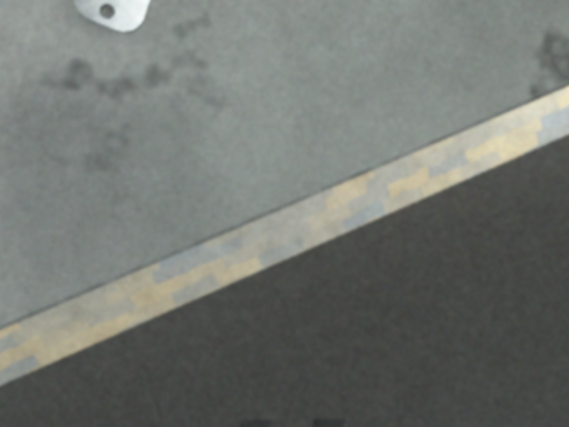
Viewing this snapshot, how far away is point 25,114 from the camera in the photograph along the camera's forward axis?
122 millimetres

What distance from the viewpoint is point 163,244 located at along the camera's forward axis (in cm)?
13.8

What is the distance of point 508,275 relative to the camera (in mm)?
680

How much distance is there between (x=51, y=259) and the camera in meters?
0.133

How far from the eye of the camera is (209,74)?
0.128 metres

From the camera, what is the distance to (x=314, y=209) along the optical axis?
1003 millimetres

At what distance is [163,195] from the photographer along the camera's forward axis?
0.442 ft

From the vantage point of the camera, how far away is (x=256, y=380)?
675mm
